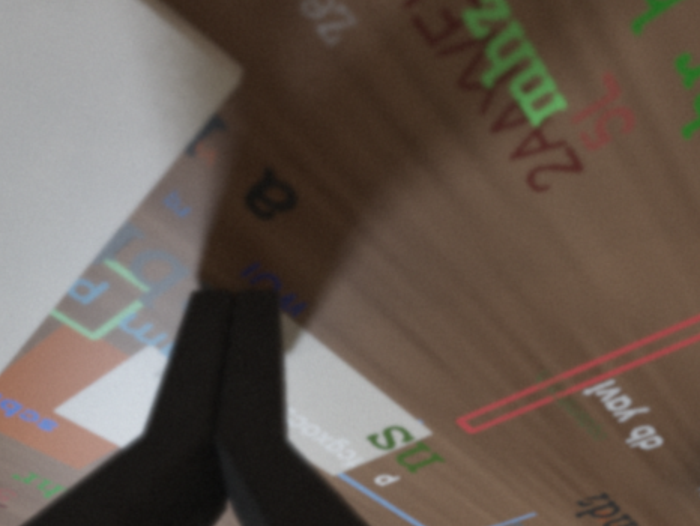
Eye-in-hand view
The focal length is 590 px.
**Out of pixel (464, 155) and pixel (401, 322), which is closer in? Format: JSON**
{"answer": "pixel (464, 155)"}

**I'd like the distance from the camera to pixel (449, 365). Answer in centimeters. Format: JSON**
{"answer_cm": 11.4}

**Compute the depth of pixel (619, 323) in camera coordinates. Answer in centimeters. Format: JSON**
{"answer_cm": 10.8}

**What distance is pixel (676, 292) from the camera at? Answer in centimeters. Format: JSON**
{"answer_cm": 10.4}

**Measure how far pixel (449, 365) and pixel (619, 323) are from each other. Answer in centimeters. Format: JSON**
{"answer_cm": 3.1}

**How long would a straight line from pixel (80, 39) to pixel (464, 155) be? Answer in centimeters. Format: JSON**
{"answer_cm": 5.1}

